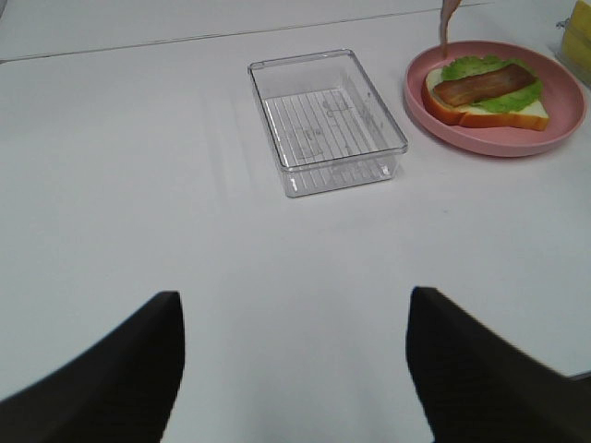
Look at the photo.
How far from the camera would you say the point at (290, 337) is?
377 mm

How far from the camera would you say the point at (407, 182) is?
494 mm

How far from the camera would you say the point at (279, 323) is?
385 mm

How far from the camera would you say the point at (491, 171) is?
504 mm

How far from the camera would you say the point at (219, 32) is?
695 mm

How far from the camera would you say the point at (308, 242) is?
441 mm

